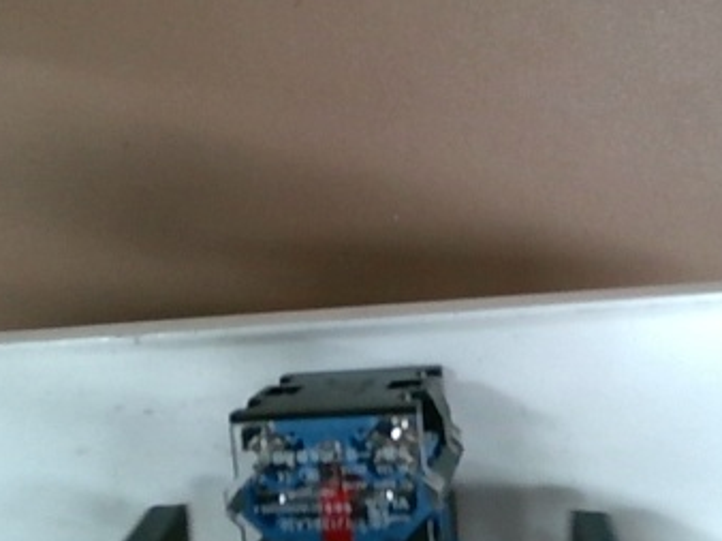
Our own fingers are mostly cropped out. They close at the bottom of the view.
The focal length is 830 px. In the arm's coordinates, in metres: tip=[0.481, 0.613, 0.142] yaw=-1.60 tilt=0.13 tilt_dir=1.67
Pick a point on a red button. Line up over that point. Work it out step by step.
Red button: at (342, 520)
Going straight down, the gripper lands at: (384, 539)
Error right in the picture ≈ -0.002 m
Error up in the picture ≈ 0.015 m
Picture right, in the arm's axes = (cos(yaw), sin(yaw)) = (cos(-1.60), sin(-1.60)) = (-0.029, -1.000)
Picture up, in the arm's axes = (-sin(yaw), cos(yaw)) = (1.000, -0.029)
Move = error right × picture right + error up × picture up = -0.002 × (-0.029, -1.000) + 0.015 × (1.000, -0.029) = (0.015, 0.002) m
Goal = tip + move = (0.481, 0.613) + (0.015, 0.002) = (0.496, 0.615) m
Distance to move = √(0.015² + 0.002²) = 0.015 m
Lined up before the move (within 0.02 m)? 0.015 < 0.02, so yes
